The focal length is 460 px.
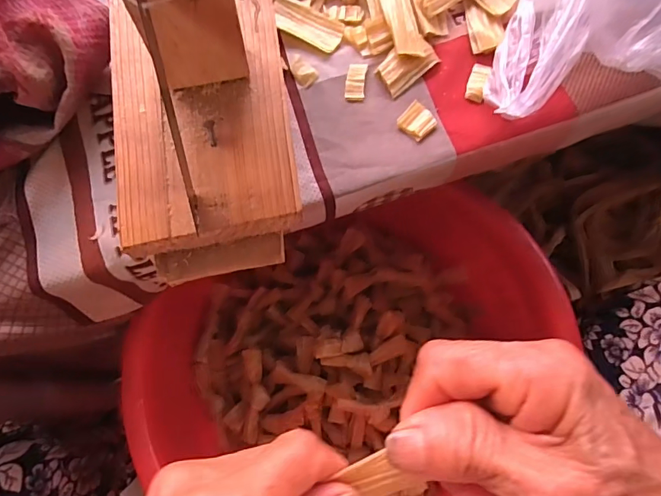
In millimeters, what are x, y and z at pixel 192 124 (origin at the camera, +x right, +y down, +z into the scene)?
(-69, -61, 228)

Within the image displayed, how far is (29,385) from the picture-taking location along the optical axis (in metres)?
0.34

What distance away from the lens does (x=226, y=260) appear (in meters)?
0.23

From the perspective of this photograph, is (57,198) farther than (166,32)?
Yes

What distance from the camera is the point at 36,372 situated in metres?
0.34

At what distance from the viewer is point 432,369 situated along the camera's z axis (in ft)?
0.54

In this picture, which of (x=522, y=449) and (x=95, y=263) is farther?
(x=95, y=263)

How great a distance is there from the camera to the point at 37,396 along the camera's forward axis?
1.139ft

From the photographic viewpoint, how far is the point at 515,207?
0.60 meters

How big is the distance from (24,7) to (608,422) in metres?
0.31

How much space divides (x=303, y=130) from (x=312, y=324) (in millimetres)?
205

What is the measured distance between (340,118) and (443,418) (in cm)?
18.2

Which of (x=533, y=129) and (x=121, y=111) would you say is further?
(x=533, y=129)

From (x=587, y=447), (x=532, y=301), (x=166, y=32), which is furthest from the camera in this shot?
(x=532, y=301)

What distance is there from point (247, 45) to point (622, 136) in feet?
1.91

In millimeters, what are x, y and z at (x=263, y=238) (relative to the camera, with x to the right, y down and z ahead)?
(-34, -5, 233)

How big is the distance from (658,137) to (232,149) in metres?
0.60

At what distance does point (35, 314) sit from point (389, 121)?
0.23 meters

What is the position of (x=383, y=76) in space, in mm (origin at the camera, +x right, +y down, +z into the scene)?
(31, -103, 278)

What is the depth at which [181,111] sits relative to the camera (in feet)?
0.75

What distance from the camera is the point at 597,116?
283 mm

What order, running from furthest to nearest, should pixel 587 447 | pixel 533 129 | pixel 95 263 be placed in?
pixel 533 129 → pixel 95 263 → pixel 587 447

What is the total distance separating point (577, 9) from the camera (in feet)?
0.83
